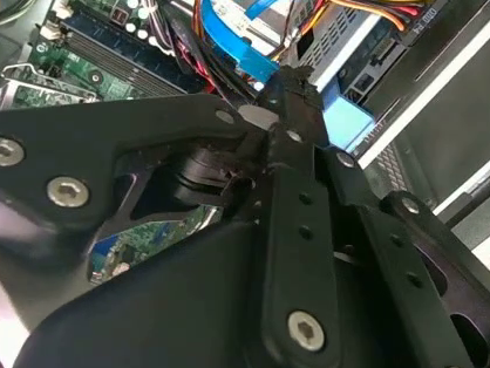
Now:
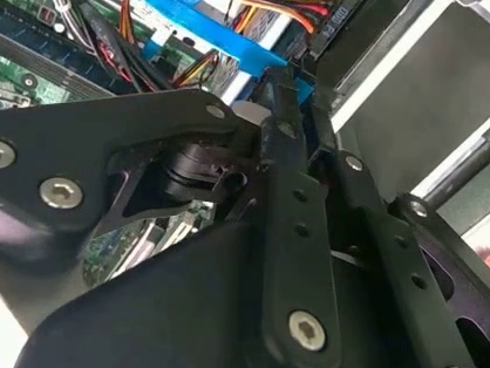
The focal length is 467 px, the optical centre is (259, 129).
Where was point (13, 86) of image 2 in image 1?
[80, 81]
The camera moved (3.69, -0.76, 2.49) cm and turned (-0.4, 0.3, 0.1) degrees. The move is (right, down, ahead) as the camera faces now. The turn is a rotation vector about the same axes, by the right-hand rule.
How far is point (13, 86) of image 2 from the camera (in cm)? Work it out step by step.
Same point in image 1: (80, 81)
Lens distortion: small
Without the rotation = (80, 81) rotated by (0.4, -0.3, -0.1) degrees = (77, 78)
Parallax in x = 77 - 13 = 64 px
Pixels from centre = 77 - 259 = -182 px
Depth = (focal length · move right - pixels from centre · move ahead) / parallax = (467 · 3.69 - (-182) · 2.49) / 64 = (1723.23 - (-453.18)) / 64 = 2176.41 / 64 = 34.0 cm
